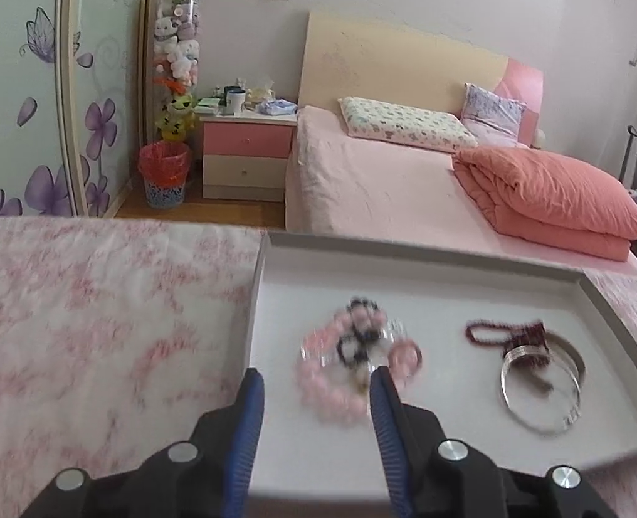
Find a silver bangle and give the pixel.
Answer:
(539, 429)

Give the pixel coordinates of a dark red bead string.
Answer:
(508, 335)

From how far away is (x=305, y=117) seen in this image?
6.001ft

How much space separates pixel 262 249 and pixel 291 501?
0.187 metres

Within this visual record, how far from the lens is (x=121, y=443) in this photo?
0.169 metres

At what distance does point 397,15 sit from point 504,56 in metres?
0.711

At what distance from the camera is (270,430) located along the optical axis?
19.3 centimetres

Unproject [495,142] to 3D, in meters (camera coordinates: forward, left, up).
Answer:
(1.844, -0.942, 0.638)

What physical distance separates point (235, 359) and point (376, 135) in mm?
1604

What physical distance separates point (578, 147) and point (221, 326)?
9.792ft

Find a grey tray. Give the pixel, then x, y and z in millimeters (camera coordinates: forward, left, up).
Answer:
[420, 254], at (319, -86, 4)

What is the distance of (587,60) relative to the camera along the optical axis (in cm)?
191.3

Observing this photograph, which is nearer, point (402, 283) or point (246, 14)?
point (402, 283)

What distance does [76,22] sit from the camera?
997 mm

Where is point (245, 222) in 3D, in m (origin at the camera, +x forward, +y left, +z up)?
(1.797, 0.344, 0.172)

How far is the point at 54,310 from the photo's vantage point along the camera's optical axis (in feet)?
0.776

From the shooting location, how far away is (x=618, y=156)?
234.1 cm

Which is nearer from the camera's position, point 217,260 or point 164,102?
point 217,260

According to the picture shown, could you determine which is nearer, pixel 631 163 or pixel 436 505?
pixel 436 505

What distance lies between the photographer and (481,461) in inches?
2.66
